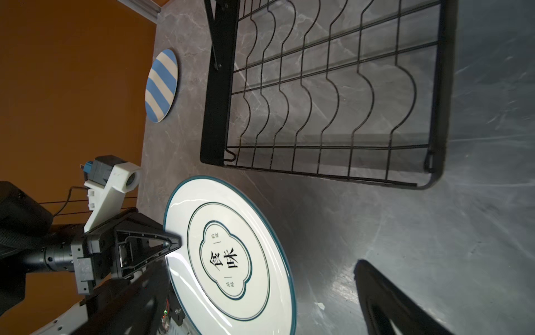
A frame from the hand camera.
Relative to where the hand is now, is the teal-rimmed white round plate located at 229,270 left or right? -> left
Along the approach direction, how far must the gripper still advance to reach the teal-rimmed white round plate located at 229,270? -> about 3.2 in
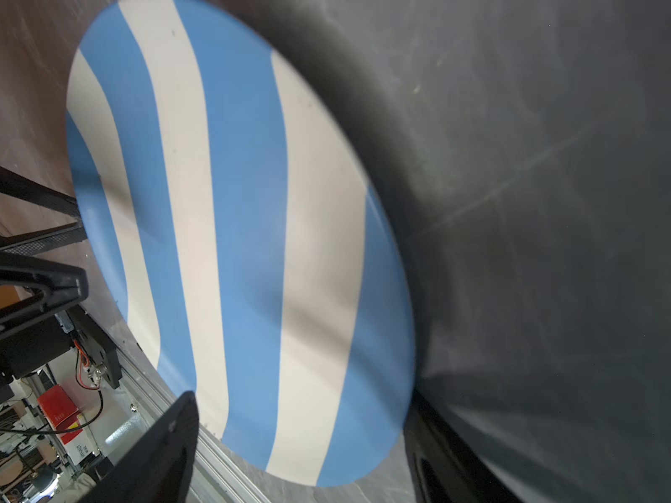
Relative to where the hand is now, is the striped plate located at 243,244 left or right? -> left
Along the approach direction, how far must the gripper still advance to reach the striped plate located at 243,244? -> about 1.2 in
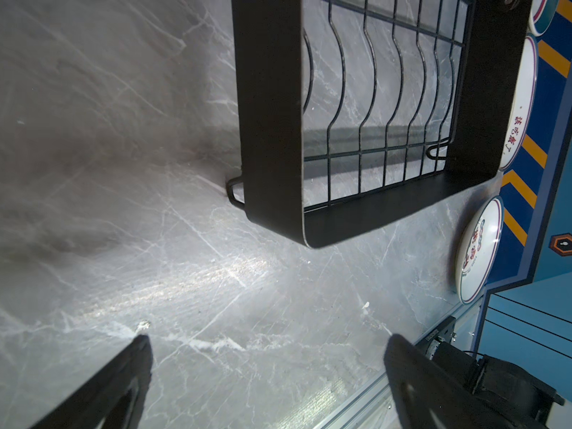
Relative to where the hand is now, is the rack located at 376,90 left or right? -> right
Along the approach direction, how far must the gripper still advance to reach the rack located at 376,90? -> about 7.1 in
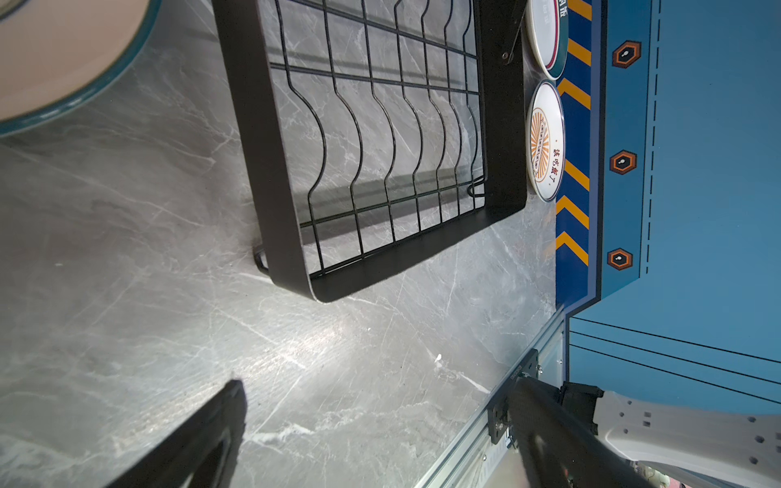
Along the approach direction, how far must the gripper still advance to reach the rack located at 383,144? -> about 7.6 in
